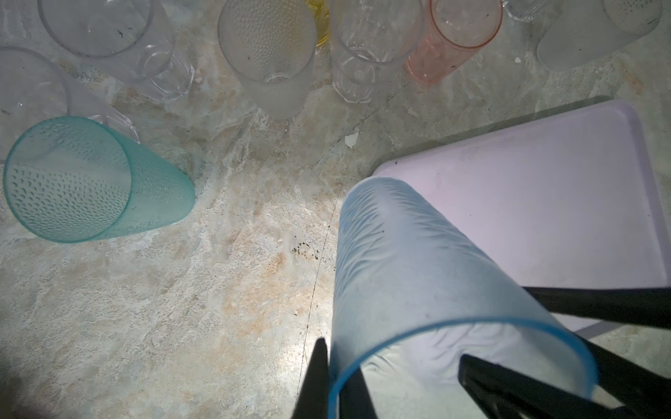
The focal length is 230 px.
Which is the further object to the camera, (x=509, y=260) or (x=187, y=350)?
(x=509, y=260)

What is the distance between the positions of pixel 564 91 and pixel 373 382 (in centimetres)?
42.2

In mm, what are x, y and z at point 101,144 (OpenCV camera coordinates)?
(-153, -44, 157)

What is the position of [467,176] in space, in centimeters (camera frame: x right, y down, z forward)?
(17.2, -4.5, 29.7)

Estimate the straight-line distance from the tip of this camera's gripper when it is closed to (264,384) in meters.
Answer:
0.237

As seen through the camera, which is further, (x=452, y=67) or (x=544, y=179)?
(x=544, y=179)

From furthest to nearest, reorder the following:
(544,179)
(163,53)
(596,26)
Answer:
(544,179)
(596,26)
(163,53)

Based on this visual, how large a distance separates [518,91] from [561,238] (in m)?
0.188

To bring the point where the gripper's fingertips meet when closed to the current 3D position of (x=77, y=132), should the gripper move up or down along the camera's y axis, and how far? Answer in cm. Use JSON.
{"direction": "up", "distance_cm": 10.2}

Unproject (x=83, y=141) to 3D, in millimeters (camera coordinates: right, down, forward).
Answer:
(-165, -46, 157)

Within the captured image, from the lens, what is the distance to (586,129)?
1.031ft

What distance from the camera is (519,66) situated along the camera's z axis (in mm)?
311

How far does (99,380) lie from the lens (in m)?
0.259

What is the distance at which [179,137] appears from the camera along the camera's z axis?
0.892ft

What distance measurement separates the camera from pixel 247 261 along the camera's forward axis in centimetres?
27.5

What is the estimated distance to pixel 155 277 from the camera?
26.6cm

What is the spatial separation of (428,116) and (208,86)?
0.268 m

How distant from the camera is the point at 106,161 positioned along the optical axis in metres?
0.157

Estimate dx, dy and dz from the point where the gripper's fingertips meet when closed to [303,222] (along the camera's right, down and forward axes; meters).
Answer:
(-0.032, -0.043, 0.188)

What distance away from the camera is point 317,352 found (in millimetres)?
85

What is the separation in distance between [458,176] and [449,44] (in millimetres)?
136

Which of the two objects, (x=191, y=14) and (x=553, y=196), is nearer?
(x=191, y=14)

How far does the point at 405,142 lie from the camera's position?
11.65 inches

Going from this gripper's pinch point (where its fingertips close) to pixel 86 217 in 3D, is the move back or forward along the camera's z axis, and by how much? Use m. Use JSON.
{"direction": "forward", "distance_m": 0.063}

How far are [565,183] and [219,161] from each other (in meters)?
0.440

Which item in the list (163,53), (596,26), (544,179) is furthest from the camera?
(544,179)

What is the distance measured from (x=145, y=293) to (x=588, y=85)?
2.006 ft
